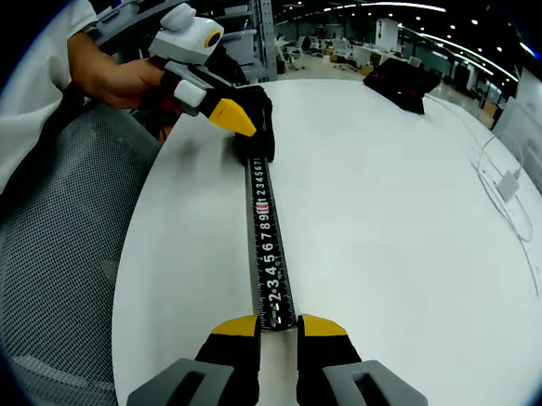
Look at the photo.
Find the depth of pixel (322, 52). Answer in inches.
140.8 in.

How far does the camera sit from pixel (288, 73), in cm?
271.5 cm.

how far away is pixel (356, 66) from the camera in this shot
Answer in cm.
297.9 cm.

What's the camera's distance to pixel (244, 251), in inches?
6.3 in.

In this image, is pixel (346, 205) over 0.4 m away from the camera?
Nope.

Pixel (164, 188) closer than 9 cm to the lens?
Nope.

